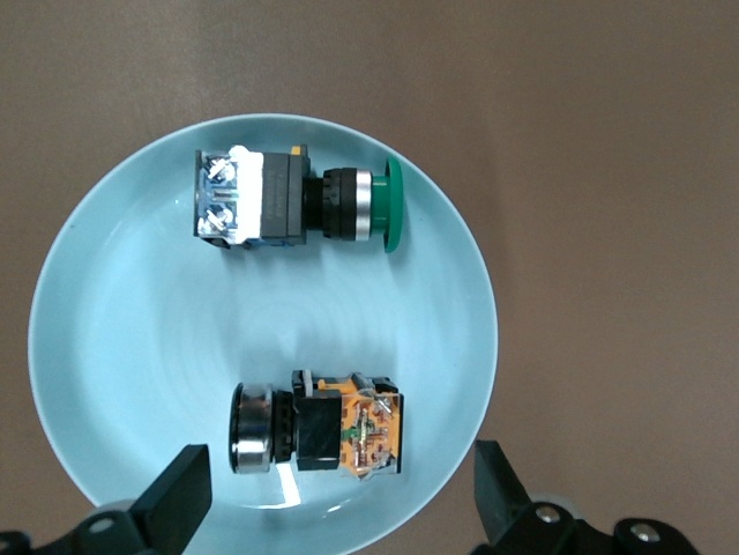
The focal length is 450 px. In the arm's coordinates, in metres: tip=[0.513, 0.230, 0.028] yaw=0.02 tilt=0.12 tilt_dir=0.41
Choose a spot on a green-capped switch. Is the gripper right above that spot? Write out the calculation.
Green-capped switch: at (295, 205)
Going straight down, the gripper lands at: (343, 441)
Error right in the picture: about -0.016 m
Error up in the picture: about 0.091 m
Picture right, in the arm's axes = (cos(yaw), sin(yaw)) = (cos(0.02), sin(0.02)) = (1.000, 0.020)
Picture up, in the arm's axes = (-sin(yaw), cos(yaw)) = (-0.020, 1.000)
Move = error right * picture right + error up * picture up = -0.016 * (1.000, 0.020) + 0.091 * (-0.020, 1.000) = (-0.018, 0.091) m
Target = tip + move = (0.513, 0.230) + (-0.018, 0.091) = (0.495, 0.321) m
Distance to move = sqrt((-0.018)^2 + 0.091^2) = 0.093 m
Lined up (within 0.02 m)? 0.093 >= 0.02, so no
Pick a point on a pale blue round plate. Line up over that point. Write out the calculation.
Pale blue round plate: at (104, 301)
Going straight down, the gripper lands at: (343, 441)
Error right in the picture: about -0.098 m
Error up in the picture: about 0.056 m
Picture right, in the arm's axes = (cos(yaw), sin(yaw)) = (cos(0.02), sin(0.02)) = (1.000, 0.020)
Picture up, in the arm's axes = (-sin(yaw), cos(yaw)) = (-0.020, 1.000)
Move = error right * picture right + error up * picture up = -0.098 * (1.000, 0.020) + 0.056 * (-0.020, 1.000) = (-0.099, 0.054) m
Target = tip + move = (0.513, 0.230) + (-0.099, 0.054) = (0.414, 0.284) m
Distance to move = sqrt((-0.099)^2 + 0.054^2) = 0.113 m
Lined up before moving (within 0.02 m)? 0.113 >= 0.02, so no
